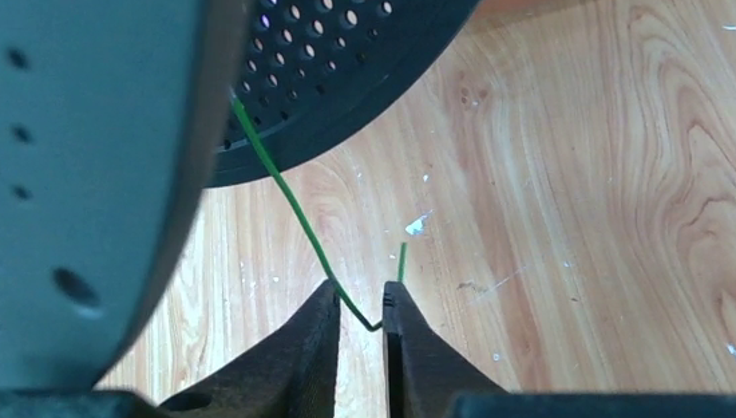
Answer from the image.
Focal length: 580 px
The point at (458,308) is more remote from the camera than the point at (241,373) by 204 millimetres.
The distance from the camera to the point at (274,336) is 105 millimetres.
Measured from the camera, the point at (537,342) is 271 millimetres away.
